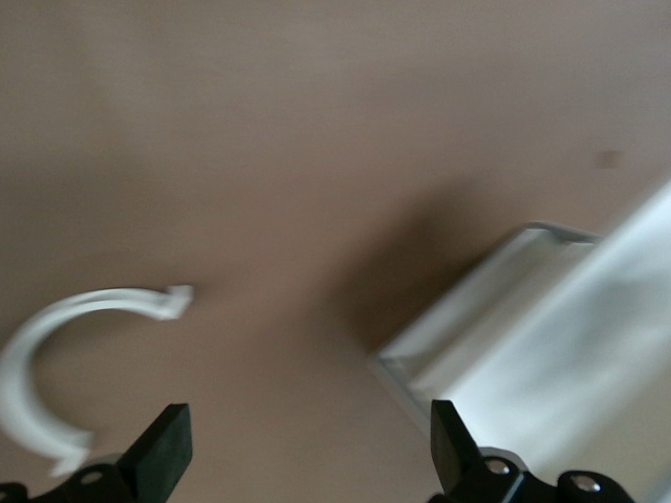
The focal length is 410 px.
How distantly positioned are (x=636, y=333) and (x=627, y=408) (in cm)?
11.2

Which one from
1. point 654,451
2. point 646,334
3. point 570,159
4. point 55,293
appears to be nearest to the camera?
point 654,451

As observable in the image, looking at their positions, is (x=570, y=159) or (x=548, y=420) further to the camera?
(x=570, y=159)

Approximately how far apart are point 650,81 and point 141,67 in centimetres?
61.2

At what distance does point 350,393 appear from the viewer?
0.50 m

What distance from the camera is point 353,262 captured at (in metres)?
0.45

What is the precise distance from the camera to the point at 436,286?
1.651ft

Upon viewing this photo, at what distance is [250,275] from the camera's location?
406 mm

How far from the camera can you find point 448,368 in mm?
434

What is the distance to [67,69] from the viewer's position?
0.987 ft

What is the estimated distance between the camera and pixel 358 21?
0.37 meters

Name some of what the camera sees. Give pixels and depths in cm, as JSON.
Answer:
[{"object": "white curved clip", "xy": [30, 337], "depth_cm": 34.1}]

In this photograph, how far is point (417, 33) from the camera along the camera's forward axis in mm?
396

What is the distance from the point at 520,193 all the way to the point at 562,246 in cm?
8.2

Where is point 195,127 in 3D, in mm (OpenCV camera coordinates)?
(-122, -110, 346)

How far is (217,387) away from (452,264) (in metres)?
0.31

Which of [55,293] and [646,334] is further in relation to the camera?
[646,334]

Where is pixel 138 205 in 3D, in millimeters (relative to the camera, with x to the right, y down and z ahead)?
(-172, -43, 348)
